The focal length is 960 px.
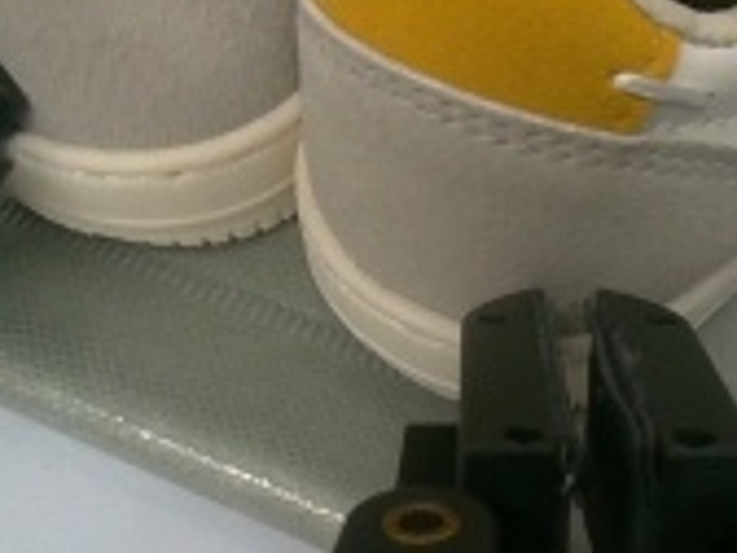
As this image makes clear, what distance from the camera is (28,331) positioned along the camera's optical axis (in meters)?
0.141

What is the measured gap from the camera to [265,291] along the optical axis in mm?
144

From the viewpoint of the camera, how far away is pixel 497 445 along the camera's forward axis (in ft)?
0.238

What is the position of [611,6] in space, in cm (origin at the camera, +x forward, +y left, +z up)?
(8.5, -2.2, 2.4)

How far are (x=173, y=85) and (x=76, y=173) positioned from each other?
2.0 cm

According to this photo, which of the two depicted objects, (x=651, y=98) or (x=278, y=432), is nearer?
(x=651, y=98)

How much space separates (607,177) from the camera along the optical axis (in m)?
0.097

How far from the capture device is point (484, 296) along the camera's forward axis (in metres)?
0.103

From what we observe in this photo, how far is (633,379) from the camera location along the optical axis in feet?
0.266

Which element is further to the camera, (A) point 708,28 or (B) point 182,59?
(B) point 182,59

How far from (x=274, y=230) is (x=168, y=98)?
0.101ft

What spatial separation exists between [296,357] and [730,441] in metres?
0.075

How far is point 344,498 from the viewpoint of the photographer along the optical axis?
0.401 feet

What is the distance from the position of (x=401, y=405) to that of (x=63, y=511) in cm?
4.7

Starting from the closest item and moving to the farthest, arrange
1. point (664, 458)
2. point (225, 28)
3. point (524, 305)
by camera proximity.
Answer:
point (664, 458)
point (524, 305)
point (225, 28)

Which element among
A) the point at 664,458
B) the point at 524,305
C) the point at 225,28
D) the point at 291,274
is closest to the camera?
the point at 664,458

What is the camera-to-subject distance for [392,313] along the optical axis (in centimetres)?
11.9

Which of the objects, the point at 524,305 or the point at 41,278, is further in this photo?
the point at 41,278

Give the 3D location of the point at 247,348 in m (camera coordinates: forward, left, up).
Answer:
(0.138, 0.017, -0.010)

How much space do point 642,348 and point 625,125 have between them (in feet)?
0.073

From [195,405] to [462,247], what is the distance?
5.1cm

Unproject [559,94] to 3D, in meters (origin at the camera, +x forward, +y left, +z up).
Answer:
(0.090, -0.018, 0.017)

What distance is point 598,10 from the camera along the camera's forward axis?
0.086m
